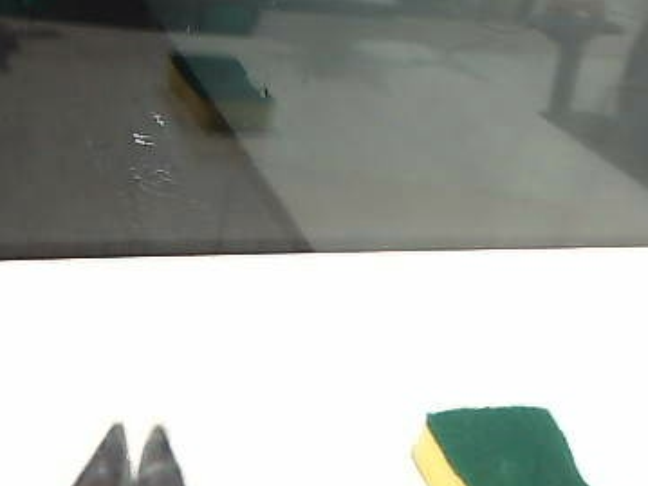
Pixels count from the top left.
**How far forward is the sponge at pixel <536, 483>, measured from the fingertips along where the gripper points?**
18.1 centimeters more.

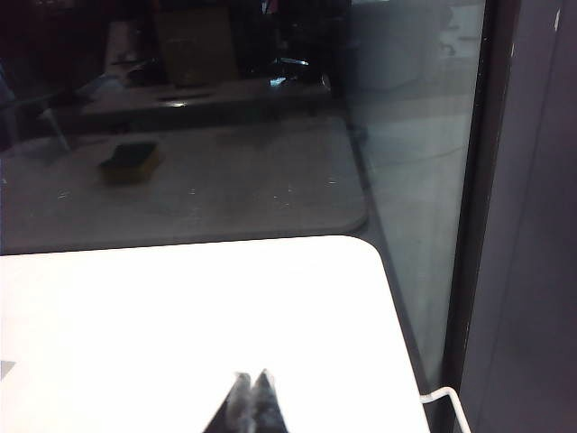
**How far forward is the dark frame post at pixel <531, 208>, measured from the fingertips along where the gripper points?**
30.0 centimeters more.

